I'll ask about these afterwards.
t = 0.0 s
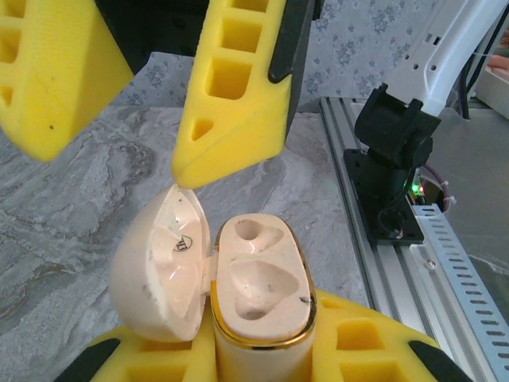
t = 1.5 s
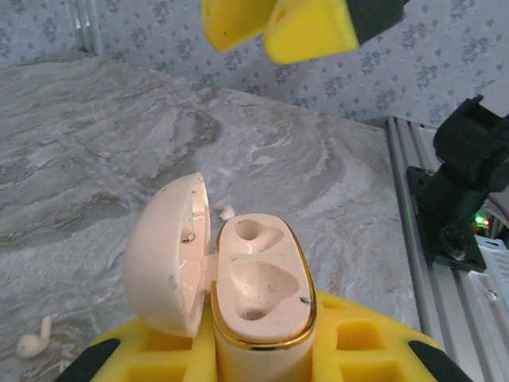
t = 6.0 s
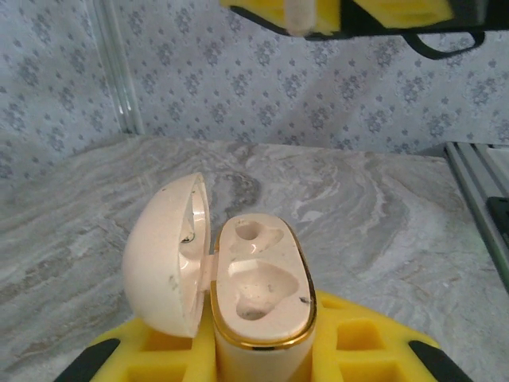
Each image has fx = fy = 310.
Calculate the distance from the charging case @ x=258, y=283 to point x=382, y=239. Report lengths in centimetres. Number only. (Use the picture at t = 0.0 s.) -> 35.4
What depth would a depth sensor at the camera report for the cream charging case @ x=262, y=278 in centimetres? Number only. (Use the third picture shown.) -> 7.3
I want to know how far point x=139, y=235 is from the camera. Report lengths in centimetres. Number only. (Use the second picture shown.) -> 6.2
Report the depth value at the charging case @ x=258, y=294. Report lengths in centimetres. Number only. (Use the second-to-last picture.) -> 7.1
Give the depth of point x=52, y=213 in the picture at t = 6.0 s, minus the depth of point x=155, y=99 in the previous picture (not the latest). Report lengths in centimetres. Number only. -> -11.1
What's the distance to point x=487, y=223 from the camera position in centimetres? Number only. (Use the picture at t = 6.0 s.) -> 38.5
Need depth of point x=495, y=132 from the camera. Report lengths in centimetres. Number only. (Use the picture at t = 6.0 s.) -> 57.4
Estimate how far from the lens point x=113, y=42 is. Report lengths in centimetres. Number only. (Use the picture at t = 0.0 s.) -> 12.0
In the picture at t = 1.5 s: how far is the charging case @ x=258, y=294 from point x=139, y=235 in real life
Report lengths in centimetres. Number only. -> 2.9
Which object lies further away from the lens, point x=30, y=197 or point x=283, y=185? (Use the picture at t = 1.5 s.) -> point x=283, y=185
